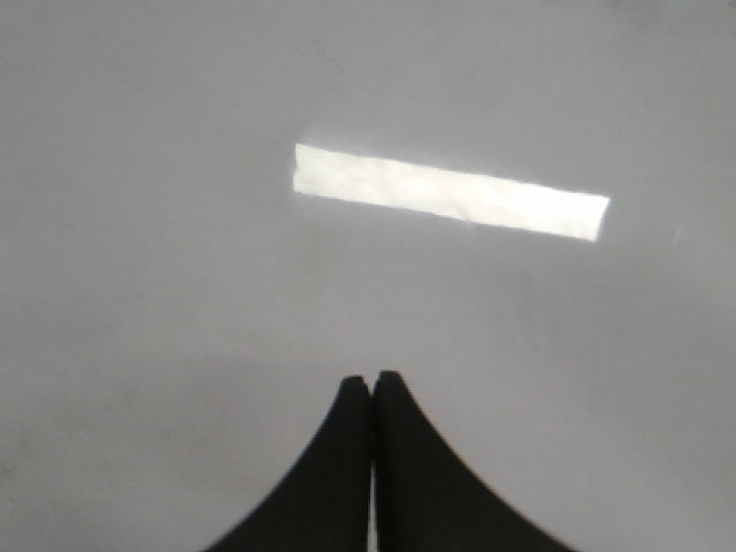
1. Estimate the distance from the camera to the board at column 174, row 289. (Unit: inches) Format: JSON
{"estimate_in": 8.1}
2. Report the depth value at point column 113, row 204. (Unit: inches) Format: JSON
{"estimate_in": 8.6}
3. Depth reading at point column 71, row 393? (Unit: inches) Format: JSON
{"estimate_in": 7.7}
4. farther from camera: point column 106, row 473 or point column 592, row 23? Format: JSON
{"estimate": "point column 592, row 23"}
